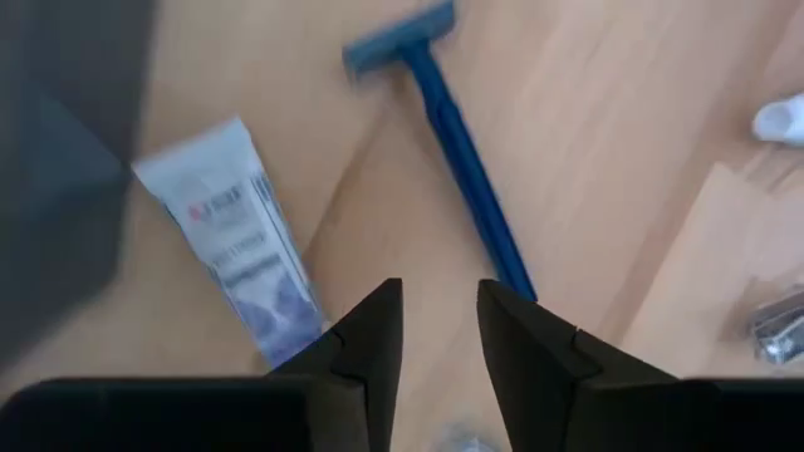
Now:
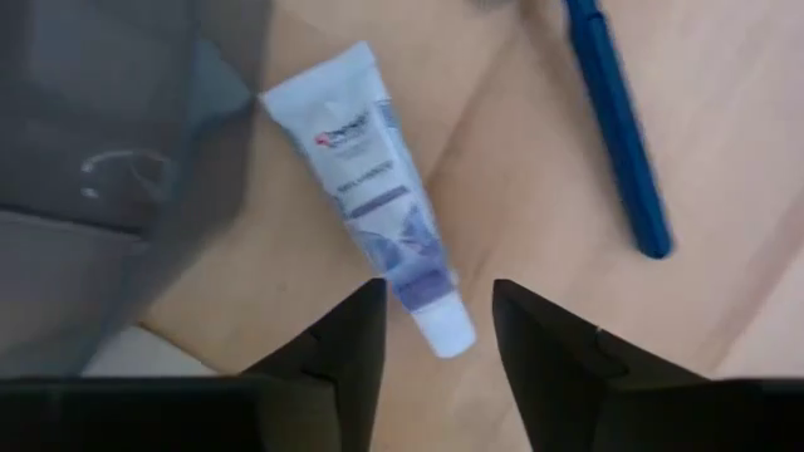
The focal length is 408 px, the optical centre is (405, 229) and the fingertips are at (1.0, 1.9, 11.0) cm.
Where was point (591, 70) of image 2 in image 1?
[450, 154]
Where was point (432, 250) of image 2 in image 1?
[304, 318]
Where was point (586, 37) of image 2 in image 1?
[441, 124]
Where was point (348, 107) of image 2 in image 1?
[223, 180]
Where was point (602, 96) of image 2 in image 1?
[462, 176]
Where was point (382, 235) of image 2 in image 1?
[256, 303]
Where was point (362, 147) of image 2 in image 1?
[235, 219]
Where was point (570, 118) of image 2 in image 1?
[442, 190]
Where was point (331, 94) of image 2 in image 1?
[204, 169]
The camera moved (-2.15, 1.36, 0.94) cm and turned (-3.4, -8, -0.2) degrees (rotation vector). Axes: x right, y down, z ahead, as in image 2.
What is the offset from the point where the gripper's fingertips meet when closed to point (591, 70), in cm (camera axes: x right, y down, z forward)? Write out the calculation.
Match in image 1: (450, 154)
Lens distortion: small
With the camera's turn undone = (450, 154) rotated by (3.4, 8, 0.2) degrees = (510, 127)
Disparity in x = 510 - 591 = -81 px
Pixels from centre = 510 - 405 = 105 px
Depth = (focal length × move right - pixels from centre × move ahead) / disparity = (408 × (-2.15) - 105 × 0.94) / (-81) = (-877.2 - 98.7) / (-81) = -975.9 / (-81) = 12.0 cm
Right of the camera = (x - centre x) × depth / focal length = (591 - 405) × 12.0 / 408 = 5.5 cm
Down from the camera = (y - centre y) × depth / focal length = (70 - 229) × 12.0 / 408 = -4.7 cm
From the fingertips = (right, down, depth) - fingertips = (5.5, -4.7, 12.0) - (1.0, 1.9, 11.0) = (4.5, -6.6, 1.0) cm
Between the fingers? no
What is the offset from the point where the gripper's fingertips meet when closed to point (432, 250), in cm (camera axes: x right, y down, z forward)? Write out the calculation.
Match in image 1: (304, 318)
Lens distortion: small
With the camera's turn undone = (304, 318) rotated by (3.4, 8, 0.2) degrees = (363, 291)
Disparity in x = 363 - 432 = -69 px
Pixels from centre = 363 - 405 = -42 px
Depth = (focal length × move right - pixels from centre × move ahead) / disparity = (408 × (-2.15) - (-42) × 0.94) / (-69) = (-877.2 - (-39.48)) / (-69) = -837.72 / (-69) = 12.1 cm
Right of the camera = (x - centre x) × depth / focal length = (432 - 405) × 12.1 / 408 = 0.8 cm
Down from the camera = (y - centre y) × depth / focal length = (250 - 229) × 12.1 / 408 = 0.6 cm
From the fingertips = (right, down, depth) - fingertips = (0.8, 0.6, 12.1) - (1.0, 1.9, 11.0) = (-0.2, -1.3, 1.1) cm
Between the fingers? no
